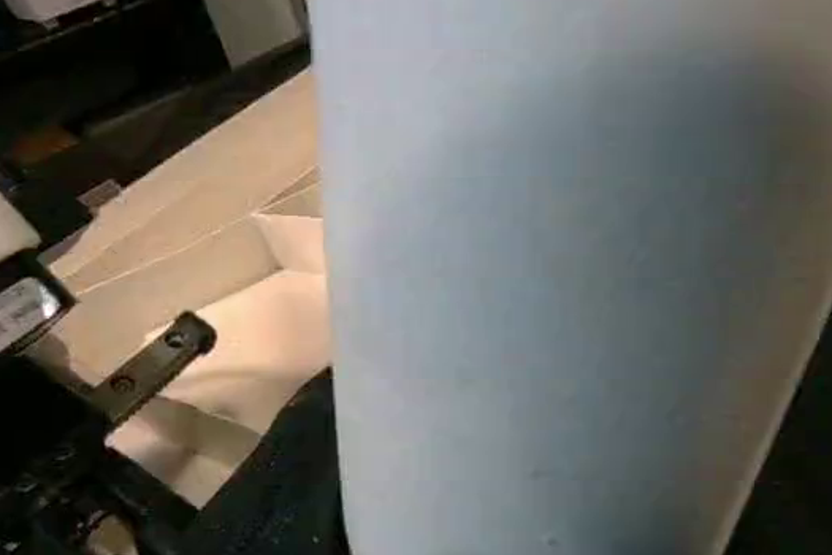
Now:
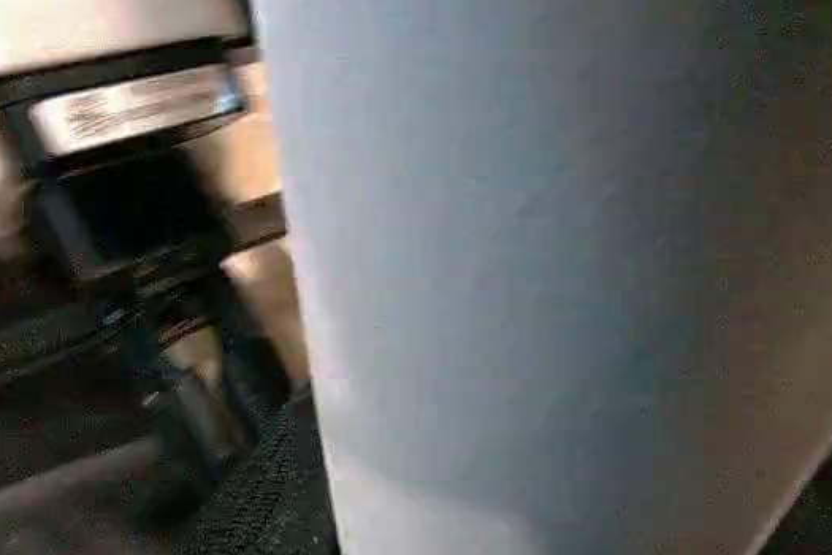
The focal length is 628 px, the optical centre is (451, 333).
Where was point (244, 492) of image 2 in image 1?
on the gripper
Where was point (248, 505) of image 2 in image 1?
on the gripper
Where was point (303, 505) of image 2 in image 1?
on the gripper
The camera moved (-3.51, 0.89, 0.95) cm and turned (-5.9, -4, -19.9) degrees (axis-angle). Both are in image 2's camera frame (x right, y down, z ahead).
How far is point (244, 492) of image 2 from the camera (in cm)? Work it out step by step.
Match in image 1: it moves with the camera, so can't triangulate
Estimated depth ≈ 8.0 cm
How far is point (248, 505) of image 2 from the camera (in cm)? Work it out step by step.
Match in image 1: it moves with the camera, so can't triangulate
Estimated depth ≈ 7.8 cm
